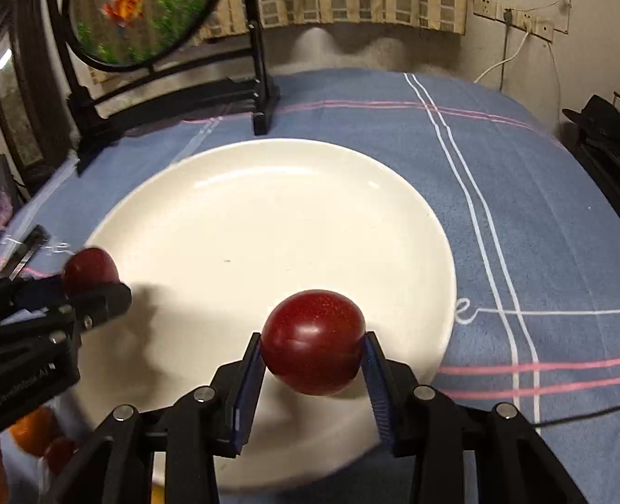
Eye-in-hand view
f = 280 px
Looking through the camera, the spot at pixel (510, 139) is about 256 mm away.
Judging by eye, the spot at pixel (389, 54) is 770 mm from the camera.
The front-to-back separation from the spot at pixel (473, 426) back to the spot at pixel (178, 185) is 167 mm.
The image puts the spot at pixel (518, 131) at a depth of 270 mm.
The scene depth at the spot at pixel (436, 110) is 304 mm.
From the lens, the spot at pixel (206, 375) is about 137 mm away.
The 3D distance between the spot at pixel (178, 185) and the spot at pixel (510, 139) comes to 361 mm.
